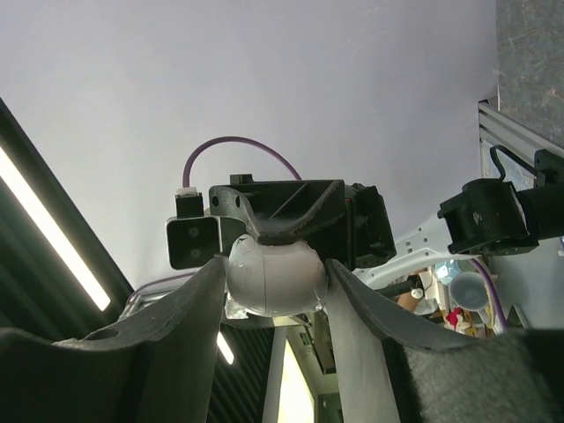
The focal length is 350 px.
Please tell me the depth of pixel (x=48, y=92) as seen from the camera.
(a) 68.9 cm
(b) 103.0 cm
a
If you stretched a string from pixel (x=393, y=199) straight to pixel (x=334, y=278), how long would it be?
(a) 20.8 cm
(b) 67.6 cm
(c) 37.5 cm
b
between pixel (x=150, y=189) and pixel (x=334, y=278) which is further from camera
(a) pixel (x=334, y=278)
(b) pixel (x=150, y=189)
b
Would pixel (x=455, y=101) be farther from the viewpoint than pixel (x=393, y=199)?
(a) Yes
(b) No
b
